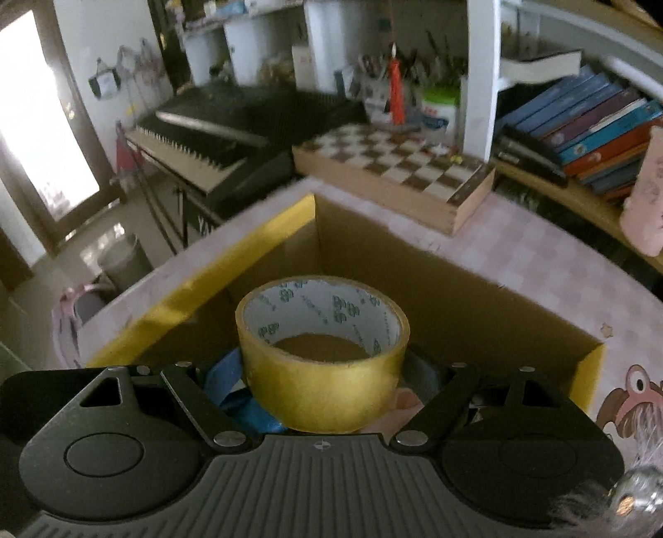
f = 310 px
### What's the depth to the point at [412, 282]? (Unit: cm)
About 21.0 centimeters from the camera.

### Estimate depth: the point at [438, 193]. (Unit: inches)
13.2 inches.

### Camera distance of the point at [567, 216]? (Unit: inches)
Approximately 14.4 inches.

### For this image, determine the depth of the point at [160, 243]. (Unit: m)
Approximately 1.582 meters.

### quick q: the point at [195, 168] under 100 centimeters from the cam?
yep

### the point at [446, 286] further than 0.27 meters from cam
nope

